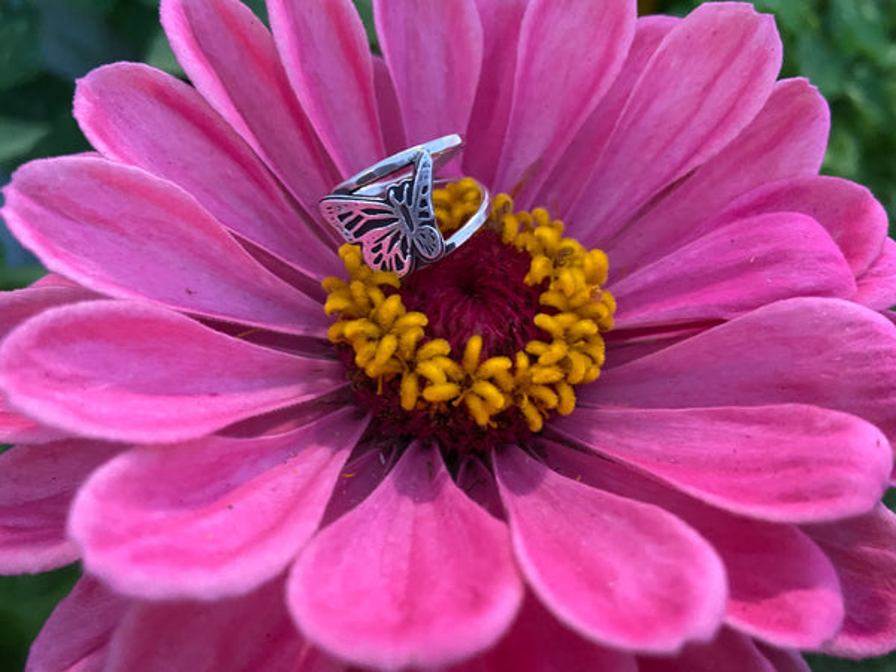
wondering how long the pink petal near <745, 459> is
No need to be exact.

4 cm

how wide would u say the flower center near <474, 329> is
No need to be exact.

3 cm

Across, is the silver ring near <399, 209> bigger than 3 cm? (yes/no)

No

What's the distance from my viewpoint to the pink petal near <745, 459>? No need to be exact.

15 cm

